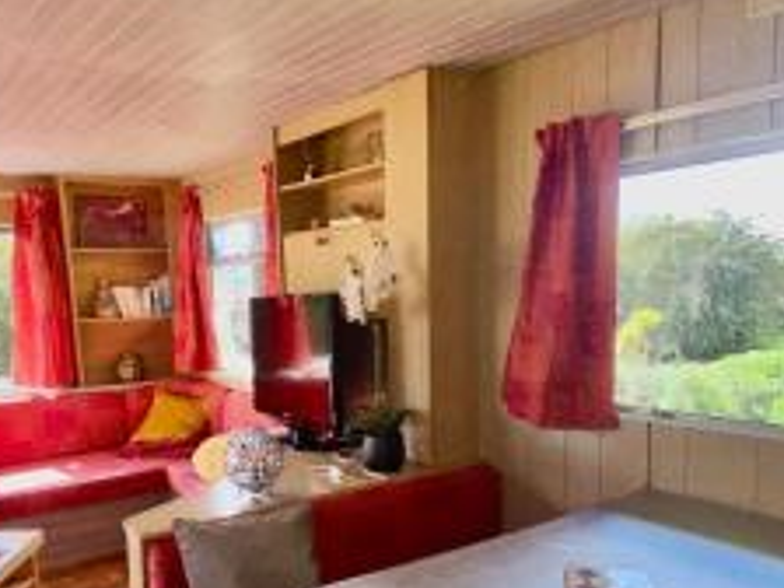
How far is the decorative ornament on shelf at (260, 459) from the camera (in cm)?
259.5
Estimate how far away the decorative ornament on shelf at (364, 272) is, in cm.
277.5
